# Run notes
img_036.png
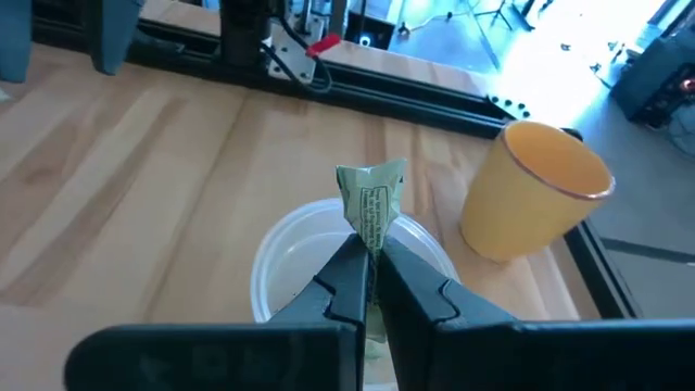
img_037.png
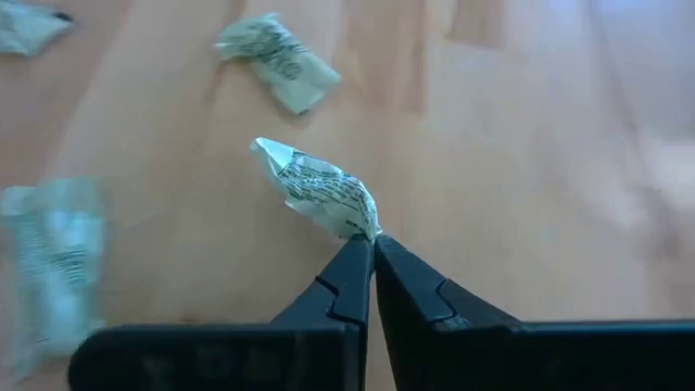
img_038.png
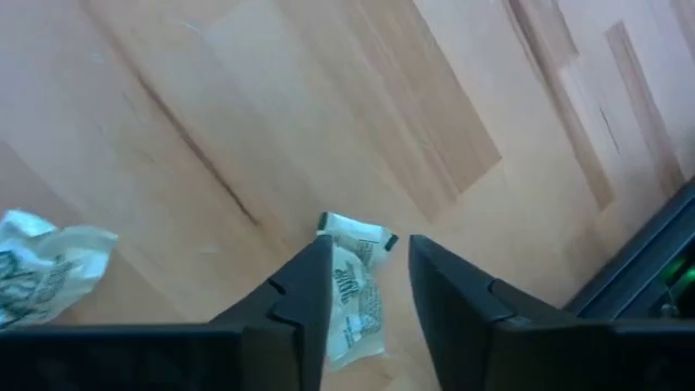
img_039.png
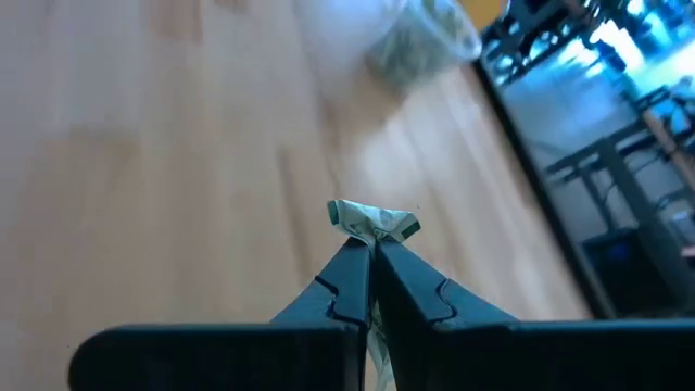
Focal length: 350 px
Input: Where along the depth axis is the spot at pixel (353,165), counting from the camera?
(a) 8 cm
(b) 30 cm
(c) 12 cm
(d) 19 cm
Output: b
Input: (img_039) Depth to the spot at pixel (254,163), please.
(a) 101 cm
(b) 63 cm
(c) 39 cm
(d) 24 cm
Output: d
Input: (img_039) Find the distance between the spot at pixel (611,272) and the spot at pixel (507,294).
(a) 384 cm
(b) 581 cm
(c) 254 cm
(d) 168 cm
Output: c
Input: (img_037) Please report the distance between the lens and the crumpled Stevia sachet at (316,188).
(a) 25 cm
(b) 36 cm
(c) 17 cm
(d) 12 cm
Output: d
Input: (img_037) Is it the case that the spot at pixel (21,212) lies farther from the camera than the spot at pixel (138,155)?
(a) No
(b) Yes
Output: a
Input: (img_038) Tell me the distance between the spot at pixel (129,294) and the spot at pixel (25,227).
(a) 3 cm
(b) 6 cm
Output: a
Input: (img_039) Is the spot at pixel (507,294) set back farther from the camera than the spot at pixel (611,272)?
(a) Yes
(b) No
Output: b
